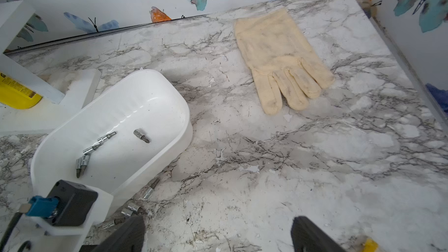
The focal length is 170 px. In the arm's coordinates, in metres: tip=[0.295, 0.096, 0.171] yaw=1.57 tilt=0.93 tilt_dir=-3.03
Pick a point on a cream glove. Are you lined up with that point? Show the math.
Cream glove: at (278, 58)
Going straight down, the gripper lands at: (230, 223)
Offset right in the image ≈ 0.104 m
Offset up in the image ≈ 0.272 m
Image right, in the arm's axes = (cos(yaw), sin(yaw)) = (cos(1.57), sin(1.57)) = (0.001, 1.000)
Image up, in the arm's axes = (-sin(yaw), cos(yaw)) = (-1.000, 0.001)
Move = offset right × image right + offset up × image up = 0.104 × (0.001, 1.000) + 0.272 × (-1.000, 0.001) = (-0.272, 0.104) m
New position = tip + move = (0.295, 0.096) + (-0.272, 0.104) = (0.023, 0.200) m
Distance to move = √((-0.272)² + 0.104²) = 0.291 m
Lined up (within 0.02 m)? 0.291 ≥ 0.02, so no
